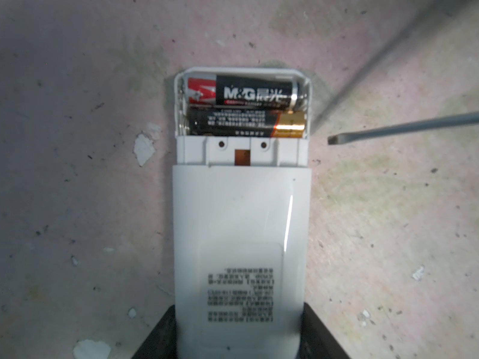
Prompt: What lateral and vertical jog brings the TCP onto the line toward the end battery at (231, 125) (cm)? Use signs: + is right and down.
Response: -0.1, -7.6

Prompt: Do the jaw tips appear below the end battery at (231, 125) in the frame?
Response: yes

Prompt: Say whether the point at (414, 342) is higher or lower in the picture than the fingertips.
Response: lower

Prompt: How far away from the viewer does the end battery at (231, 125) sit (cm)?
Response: 7.5

